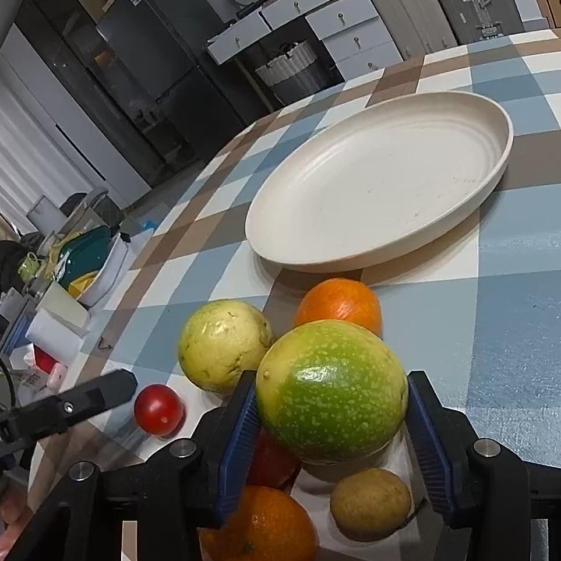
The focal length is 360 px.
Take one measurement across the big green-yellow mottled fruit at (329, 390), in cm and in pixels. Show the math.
Real size ≈ 4.4 cm
Edge pixels: (278, 339), (384, 445)
Size in pixels = √((384 - 278)² + (445 - 339)²) = 150 px
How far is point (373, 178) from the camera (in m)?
0.252
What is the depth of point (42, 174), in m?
2.470
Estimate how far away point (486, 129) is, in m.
0.213
